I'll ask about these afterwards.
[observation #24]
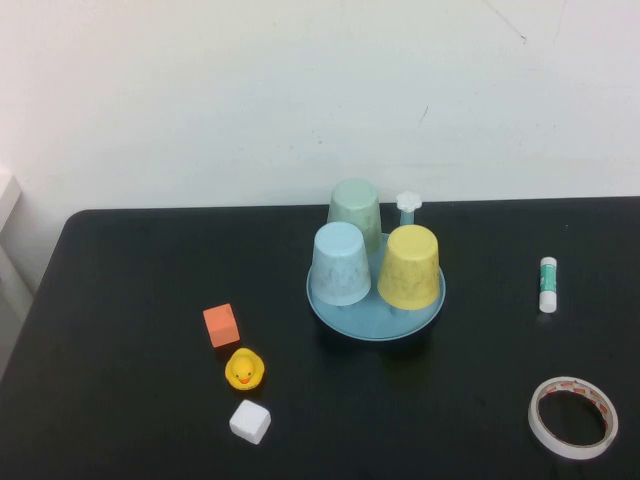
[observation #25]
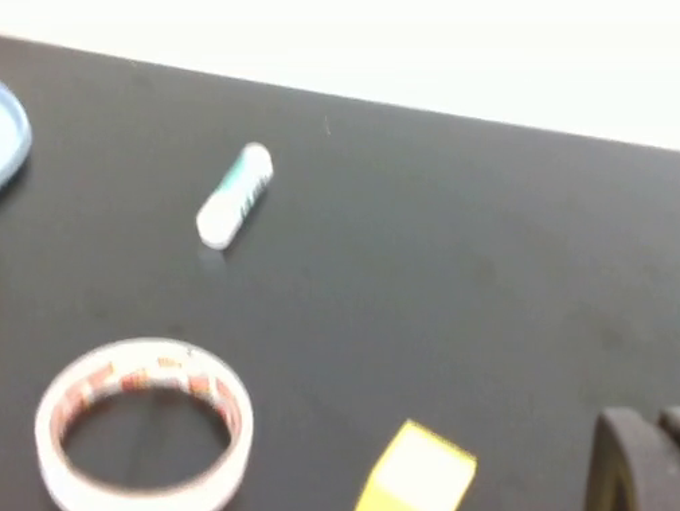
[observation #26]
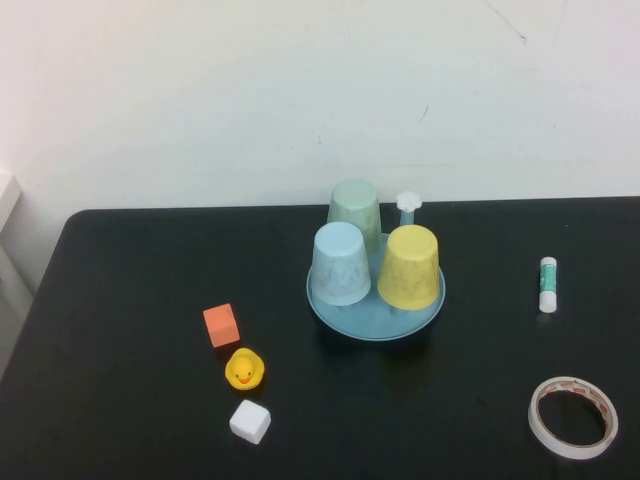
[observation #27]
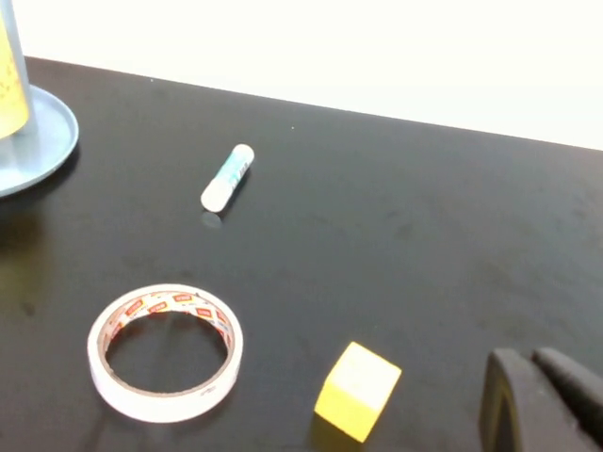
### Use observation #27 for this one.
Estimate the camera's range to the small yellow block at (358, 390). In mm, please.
about 336 mm

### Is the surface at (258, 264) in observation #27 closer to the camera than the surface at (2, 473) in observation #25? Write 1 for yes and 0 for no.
0

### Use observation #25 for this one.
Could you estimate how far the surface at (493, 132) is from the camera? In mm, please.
about 657 mm

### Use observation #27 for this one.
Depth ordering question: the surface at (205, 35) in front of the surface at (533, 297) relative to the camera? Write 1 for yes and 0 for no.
0

